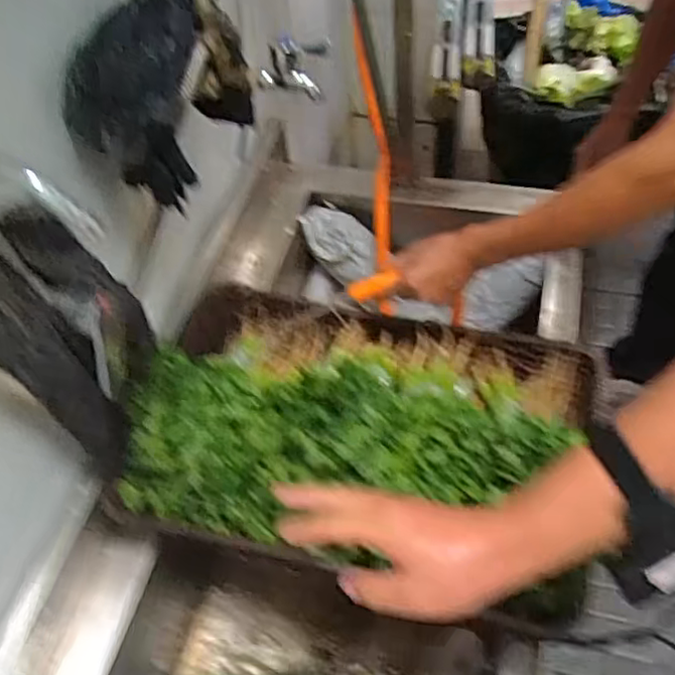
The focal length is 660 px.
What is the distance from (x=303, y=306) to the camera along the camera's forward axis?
955 mm

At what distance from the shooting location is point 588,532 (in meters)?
0.411

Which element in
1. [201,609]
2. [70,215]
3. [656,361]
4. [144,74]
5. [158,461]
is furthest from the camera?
[656,361]

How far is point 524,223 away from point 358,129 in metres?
1.111

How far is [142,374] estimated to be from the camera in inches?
33.84

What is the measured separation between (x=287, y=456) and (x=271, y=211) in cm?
61.2

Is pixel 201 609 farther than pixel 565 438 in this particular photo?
Yes

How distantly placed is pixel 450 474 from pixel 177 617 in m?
0.584

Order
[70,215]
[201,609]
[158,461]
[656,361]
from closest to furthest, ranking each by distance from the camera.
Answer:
[70,215], [158,461], [201,609], [656,361]

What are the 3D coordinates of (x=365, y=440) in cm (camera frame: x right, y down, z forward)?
(3.0, 11.1, 71.3)

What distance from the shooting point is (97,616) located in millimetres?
820

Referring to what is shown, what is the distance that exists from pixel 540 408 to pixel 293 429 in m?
0.349

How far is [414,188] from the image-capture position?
122.4cm

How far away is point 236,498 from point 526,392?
40.5 centimetres

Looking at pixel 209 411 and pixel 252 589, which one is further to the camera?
pixel 252 589

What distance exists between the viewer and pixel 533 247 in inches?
29.27

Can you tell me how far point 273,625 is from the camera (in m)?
1.044

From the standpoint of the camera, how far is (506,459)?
2.288 ft

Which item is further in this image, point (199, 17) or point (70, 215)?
point (199, 17)

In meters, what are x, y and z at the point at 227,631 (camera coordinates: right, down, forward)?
(-0.173, 0.460, 1.039)

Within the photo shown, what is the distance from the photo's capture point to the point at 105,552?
0.868m

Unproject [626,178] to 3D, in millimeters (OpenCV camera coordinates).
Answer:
(283, -156, 651)

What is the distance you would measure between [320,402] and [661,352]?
86.0 cm
